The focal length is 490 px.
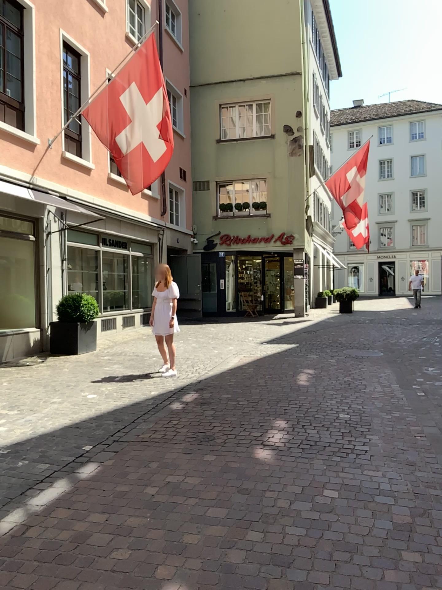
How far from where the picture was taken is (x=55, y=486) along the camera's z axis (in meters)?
3.40

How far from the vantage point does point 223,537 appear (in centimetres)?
266

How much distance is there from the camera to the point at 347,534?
2680 mm

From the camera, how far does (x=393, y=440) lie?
4.21m

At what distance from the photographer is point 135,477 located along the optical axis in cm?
352

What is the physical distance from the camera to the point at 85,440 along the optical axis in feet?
14.5

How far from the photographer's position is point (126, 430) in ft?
15.2

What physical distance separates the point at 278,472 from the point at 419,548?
3.73 ft

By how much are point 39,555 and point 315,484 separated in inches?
69.2

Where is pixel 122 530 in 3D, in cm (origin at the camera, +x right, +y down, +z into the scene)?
(-56, 132, 276)

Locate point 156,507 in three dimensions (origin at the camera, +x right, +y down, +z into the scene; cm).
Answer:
(-40, 131, 303)

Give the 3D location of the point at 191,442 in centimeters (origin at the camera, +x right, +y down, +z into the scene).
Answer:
(-26, 126, 418)

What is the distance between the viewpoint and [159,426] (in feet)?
15.4

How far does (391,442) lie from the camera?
415 centimetres
